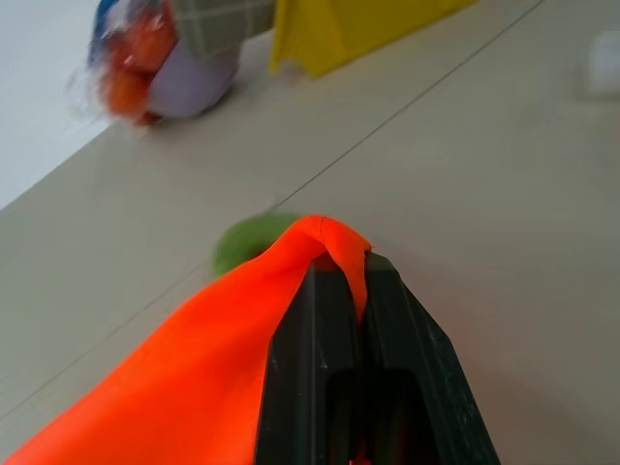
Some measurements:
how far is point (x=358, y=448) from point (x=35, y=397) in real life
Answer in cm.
Roughly 27.0 cm in a straight line.
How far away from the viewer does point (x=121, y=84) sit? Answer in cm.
I'd say 34.3 cm.
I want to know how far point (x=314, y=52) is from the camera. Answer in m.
Around 0.318 m.
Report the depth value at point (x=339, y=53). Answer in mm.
Around 313 mm.
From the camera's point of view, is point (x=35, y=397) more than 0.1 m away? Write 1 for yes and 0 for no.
1
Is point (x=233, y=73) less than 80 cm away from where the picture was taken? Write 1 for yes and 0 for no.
1
